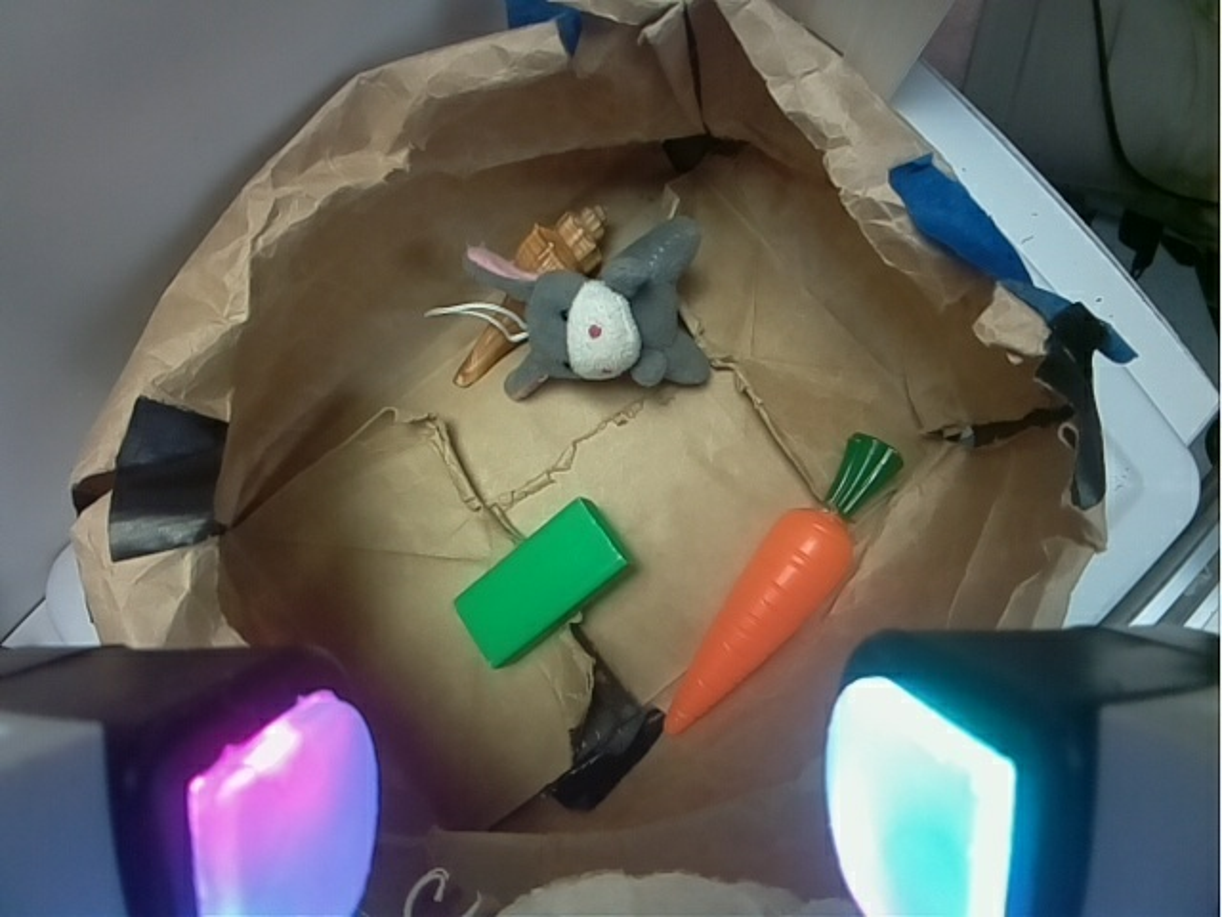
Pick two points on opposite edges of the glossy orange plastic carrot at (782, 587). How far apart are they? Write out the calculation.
True size ≈ 12.9 cm
Opposite edges: (671, 732), (890, 448)
Apparent size = sqrt((890 - 671)^2 + (732 - 448)^2) = 359 px
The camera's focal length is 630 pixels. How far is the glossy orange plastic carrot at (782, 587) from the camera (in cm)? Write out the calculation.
Distance from the camera = focal length * true size / apparent size = 630 * 12.9 / 359 = 22.6 cm
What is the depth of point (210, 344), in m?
0.159
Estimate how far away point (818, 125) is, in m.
0.154
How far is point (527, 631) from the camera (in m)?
0.219
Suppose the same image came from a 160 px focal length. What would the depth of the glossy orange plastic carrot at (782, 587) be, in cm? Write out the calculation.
Distance from the camera = focal length * true size / apparent size = 160 * 12.9 / 359 = 5.7 cm
